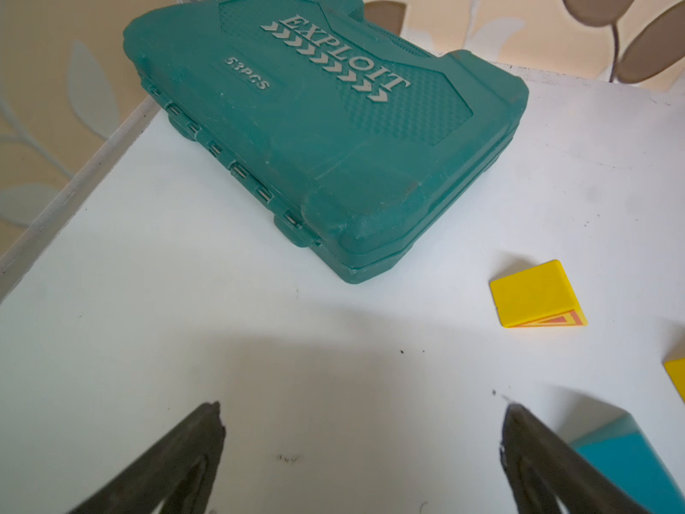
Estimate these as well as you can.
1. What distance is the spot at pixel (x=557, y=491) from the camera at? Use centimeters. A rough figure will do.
About 7cm
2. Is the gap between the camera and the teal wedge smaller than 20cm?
Yes
